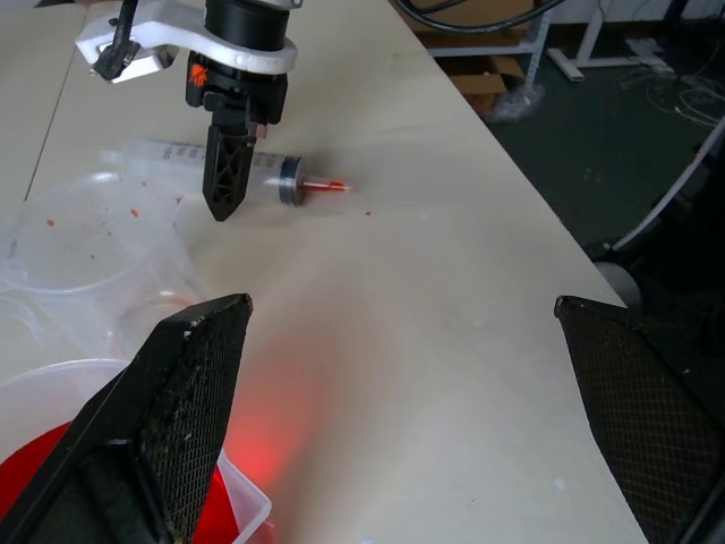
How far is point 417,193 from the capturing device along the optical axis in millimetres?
342

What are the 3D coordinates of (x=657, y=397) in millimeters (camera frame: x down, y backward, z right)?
(20, -68, 46)

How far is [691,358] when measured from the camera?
0.067m

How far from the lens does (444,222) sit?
32.1cm

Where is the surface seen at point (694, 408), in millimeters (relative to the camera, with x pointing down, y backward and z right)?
(19, -61, 46)

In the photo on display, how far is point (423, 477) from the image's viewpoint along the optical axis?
0.685 ft

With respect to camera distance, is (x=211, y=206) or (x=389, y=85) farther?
(x=389, y=85)

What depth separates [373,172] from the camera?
0.357 metres

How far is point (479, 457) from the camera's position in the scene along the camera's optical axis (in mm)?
214

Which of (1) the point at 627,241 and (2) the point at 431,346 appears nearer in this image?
(2) the point at 431,346

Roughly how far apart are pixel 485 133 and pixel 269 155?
0.654ft

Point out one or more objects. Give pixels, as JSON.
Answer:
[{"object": "large clear plastic syringe", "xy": [266, 177]}]

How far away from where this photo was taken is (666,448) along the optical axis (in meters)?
0.066

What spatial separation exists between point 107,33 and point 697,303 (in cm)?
45.2

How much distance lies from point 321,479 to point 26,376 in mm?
131

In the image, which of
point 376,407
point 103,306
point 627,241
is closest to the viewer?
point 103,306

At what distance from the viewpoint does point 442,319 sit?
26.6cm

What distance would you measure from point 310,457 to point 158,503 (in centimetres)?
16.5
